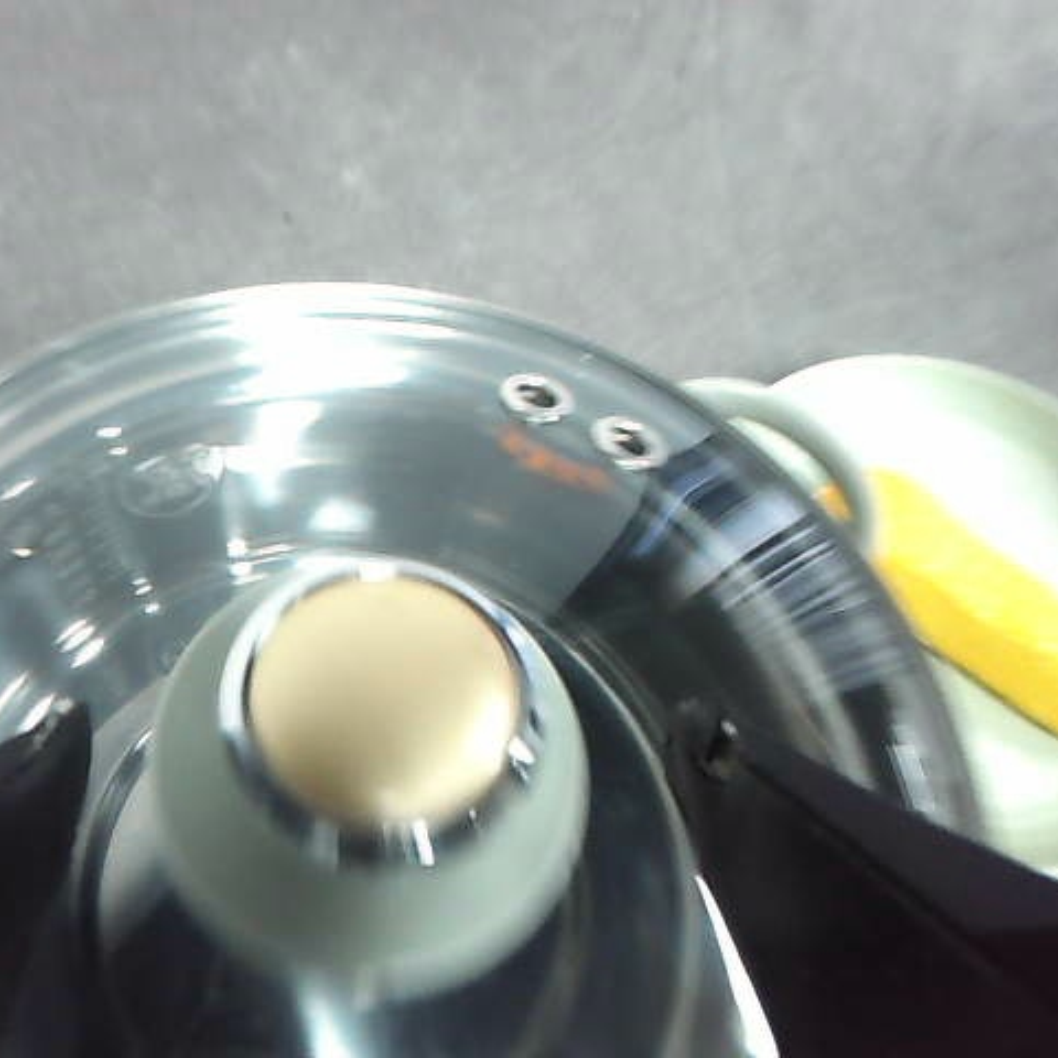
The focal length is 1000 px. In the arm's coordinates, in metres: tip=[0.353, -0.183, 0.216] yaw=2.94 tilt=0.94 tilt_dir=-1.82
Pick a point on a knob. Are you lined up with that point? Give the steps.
Knob: pixel (380, 750)
Going straight down, the gripper lands at: (379, 757)
Offset right in the picture ≈ 0.000 m
Offset up in the picture ≈ 0.001 m
Picture right, in the arm's axes = (cos(yaw), sin(yaw)) = (cos(2.94), sin(2.94)) = (-0.980, 0.200)
Picture up, in the arm's axes = (-sin(yaw), cos(yaw)) = (-0.200, -0.980)
Move = offset right * picture right + offset up * picture up = 0.000 * (-0.980, 0.200) + 0.001 * (-0.200, -0.980) = (0.000, -0.001) m
New position = tip + move = (0.353, -0.183) + (0.000, -0.001) = (0.353, -0.184) m
Distance to move = sqrt(0.000^2 + (-0.001)^2) = 0.001 m
Lined up (within 0.02 m)? 0.001 < 0.02, so yes
